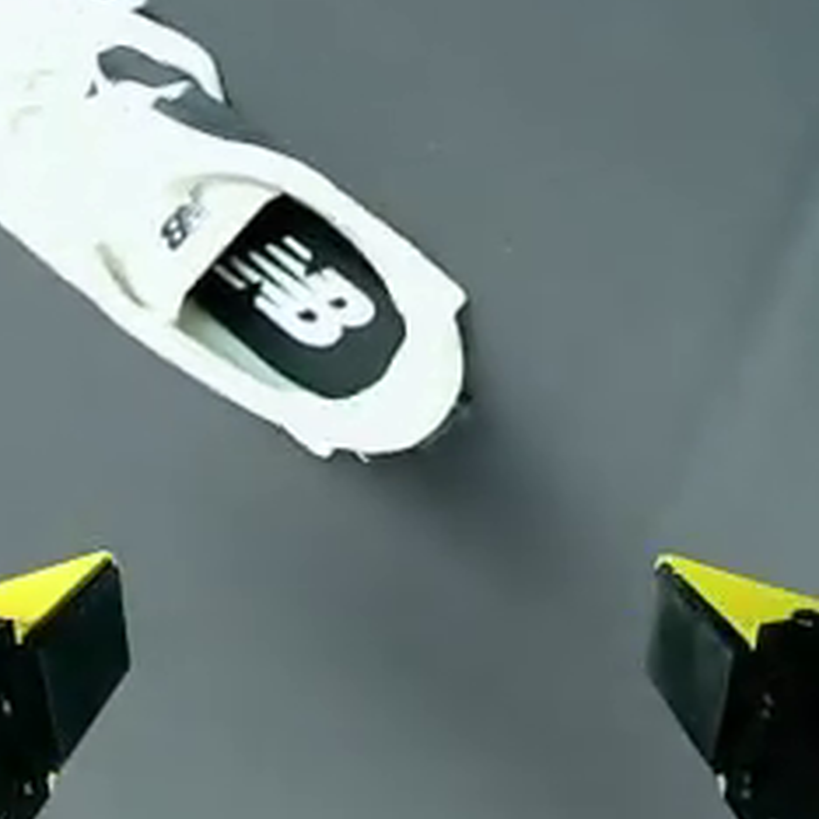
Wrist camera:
Which side of the image centre is crowded by the shoe tongue, left or right?
Options: left | right
left
To move the shoe tongue toward the middle of the image, do I slide it right or left?
Options: left | right
right
